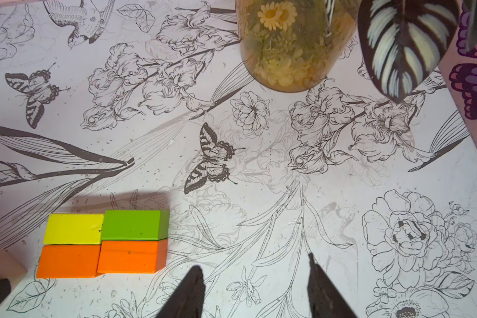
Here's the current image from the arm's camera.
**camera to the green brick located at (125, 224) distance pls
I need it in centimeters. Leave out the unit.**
24

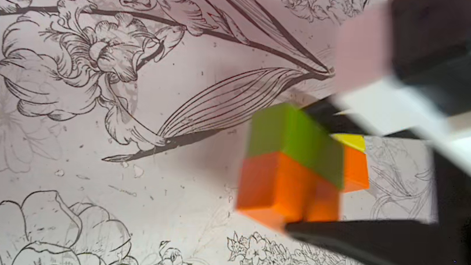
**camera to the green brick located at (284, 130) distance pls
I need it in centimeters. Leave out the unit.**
22

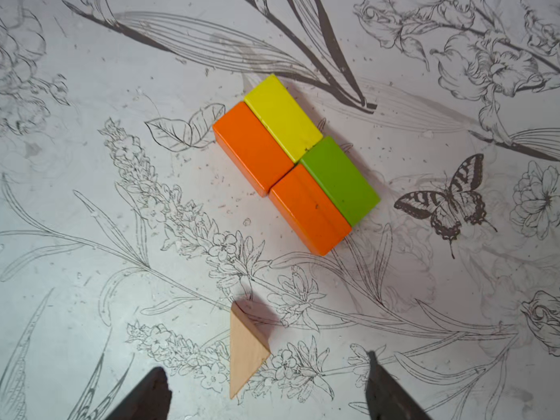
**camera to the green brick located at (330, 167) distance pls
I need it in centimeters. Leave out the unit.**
20

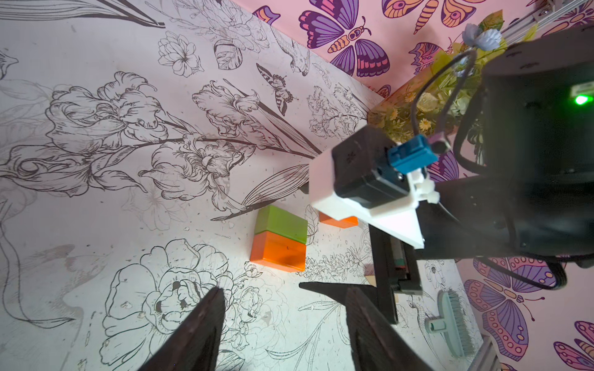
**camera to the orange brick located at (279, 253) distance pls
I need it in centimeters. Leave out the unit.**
24

